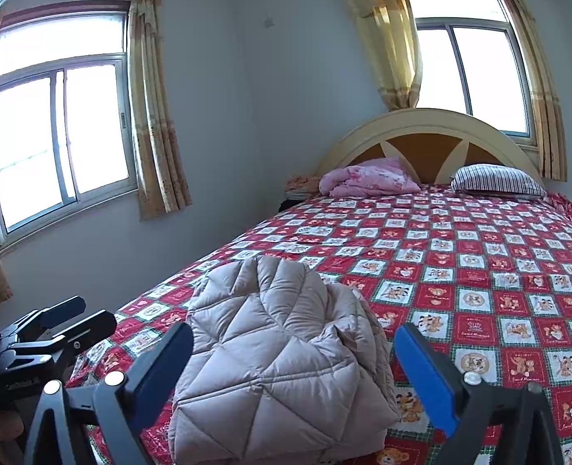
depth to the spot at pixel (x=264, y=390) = 17.9 cm
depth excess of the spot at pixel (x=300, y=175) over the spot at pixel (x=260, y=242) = 111.2 cm
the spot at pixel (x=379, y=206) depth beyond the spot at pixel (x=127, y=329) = 60.9 cm
